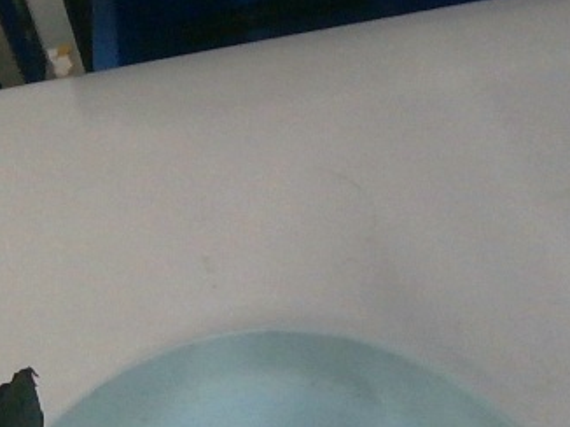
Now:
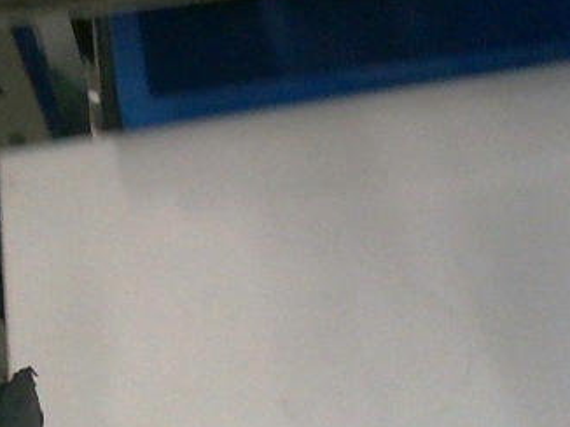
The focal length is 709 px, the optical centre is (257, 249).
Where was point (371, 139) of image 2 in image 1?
[301, 65]
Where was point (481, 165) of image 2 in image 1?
[399, 79]
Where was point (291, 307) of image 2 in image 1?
[220, 190]
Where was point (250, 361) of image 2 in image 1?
[181, 231]
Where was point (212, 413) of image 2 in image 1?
[144, 271]
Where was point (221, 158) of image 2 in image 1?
[167, 87]
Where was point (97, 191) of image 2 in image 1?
[58, 117]
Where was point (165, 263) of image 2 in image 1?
[112, 165]
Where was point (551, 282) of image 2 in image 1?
[458, 161]
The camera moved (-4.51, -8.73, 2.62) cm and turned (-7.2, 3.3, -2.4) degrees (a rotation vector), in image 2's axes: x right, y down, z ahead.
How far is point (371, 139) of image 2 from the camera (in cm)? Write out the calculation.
Same point in image 1: (301, 65)
Lens distortion: small
Without the rotation = (301, 65) rotated by (7.2, -3.3, 2.4) degrees = (271, -32)
Parallax in y = -32 − 139 = -171 px
Pixels from centre = -32 − 249 = -281 px
Depth = (focal length × move down − pixels from centre × move ahead) ÷ parallax = (709 × (-8.73) − (-281) × 2.62) ÷ (-171) = (-6189.57 − (-736.22)) ÷ (-171) = -5453.35 ÷ (-171) = 31.9 cm
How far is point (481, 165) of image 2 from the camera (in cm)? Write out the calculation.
Same point in image 1: (399, 79)
Lens distortion: small
Without the rotation = (399, 79) rotated by (7.2, -3.3, 2.4) degrees = (371, -11)
Parallax in y = -11 − 165 = -176 px
Pixels from centre = -11 − 249 = -260 px
Depth = (focal length × move down − pixels from centre × move ahead) ÷ parallax = (709 × (-8.73) − (-260) × 2.62) ÷ (-176) = (-6189.57 − (-681.2)) ÷ (-176) = -5508.37 ÷ (-176) = 31.3 cm
